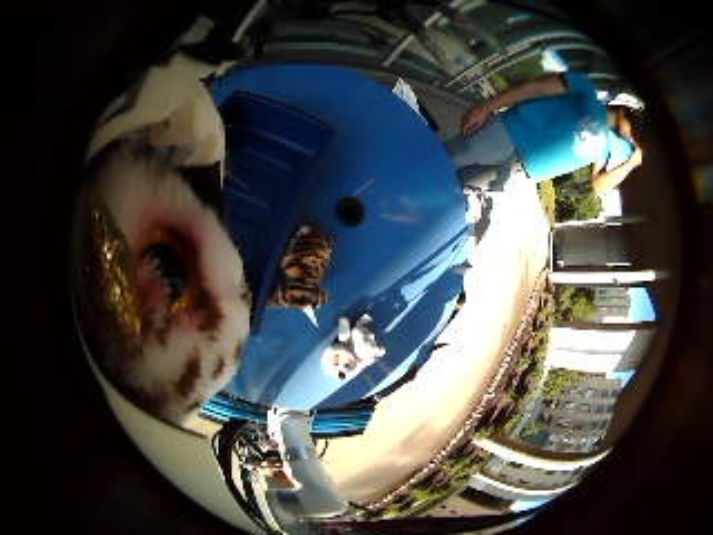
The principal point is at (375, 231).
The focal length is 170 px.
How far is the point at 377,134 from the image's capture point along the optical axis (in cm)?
44.5

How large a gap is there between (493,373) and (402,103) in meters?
4.849

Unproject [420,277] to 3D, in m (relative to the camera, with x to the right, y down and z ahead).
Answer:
(0.147, 0.092, 0.502)

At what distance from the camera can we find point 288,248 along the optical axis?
258mm

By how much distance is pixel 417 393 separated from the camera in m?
1.500

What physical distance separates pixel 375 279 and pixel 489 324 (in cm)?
306.6

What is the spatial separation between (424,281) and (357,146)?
0.447 m

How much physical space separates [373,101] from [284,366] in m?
0.796

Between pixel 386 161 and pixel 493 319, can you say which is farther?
pixel 493 319

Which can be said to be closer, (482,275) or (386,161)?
(386,161)

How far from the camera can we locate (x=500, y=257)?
2.688m

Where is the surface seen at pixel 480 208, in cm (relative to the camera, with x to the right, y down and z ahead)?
(173.3, -63.1, 236.3)

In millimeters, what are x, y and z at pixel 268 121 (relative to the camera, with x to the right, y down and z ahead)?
(-216, -263, 259)

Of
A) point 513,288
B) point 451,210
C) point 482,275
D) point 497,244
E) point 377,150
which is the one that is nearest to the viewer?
point 377,150

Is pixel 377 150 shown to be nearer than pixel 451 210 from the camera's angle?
Yes

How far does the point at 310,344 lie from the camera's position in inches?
13.22

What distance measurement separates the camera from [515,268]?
3.216m

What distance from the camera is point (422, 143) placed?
0.541 metres

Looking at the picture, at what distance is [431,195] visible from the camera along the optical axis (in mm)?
544

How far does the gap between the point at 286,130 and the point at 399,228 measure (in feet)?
1.228

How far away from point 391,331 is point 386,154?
50.9 cm

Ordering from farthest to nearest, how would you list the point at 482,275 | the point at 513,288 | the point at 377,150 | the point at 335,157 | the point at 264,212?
the point at 513,288 → the point at 482,275 → the point at 377,150 → the point at 335,157 → the point at 264,212

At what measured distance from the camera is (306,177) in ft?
0.834
